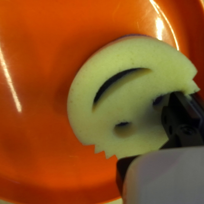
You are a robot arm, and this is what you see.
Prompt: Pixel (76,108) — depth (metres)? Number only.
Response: 0.153

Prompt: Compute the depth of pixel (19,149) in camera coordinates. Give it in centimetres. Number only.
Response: 20.1

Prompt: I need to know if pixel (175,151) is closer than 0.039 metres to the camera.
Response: No

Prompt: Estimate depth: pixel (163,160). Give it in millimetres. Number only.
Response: 73

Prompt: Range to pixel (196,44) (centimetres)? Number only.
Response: 17.1

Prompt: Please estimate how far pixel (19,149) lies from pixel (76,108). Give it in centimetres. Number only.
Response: 9.1

